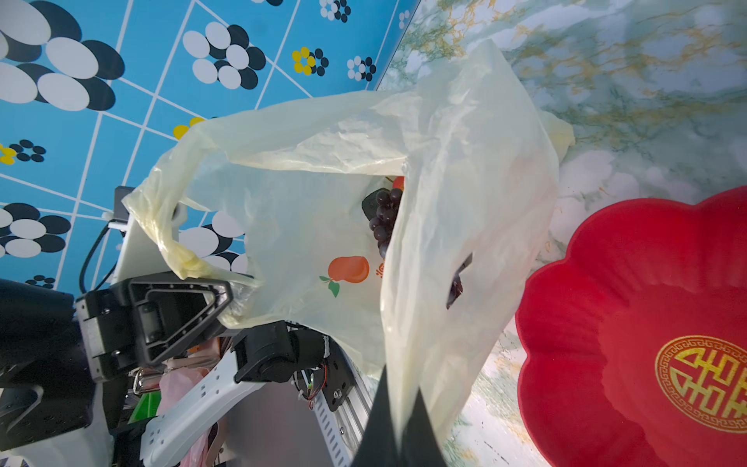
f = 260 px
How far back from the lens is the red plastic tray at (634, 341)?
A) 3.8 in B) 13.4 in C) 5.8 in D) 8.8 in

D

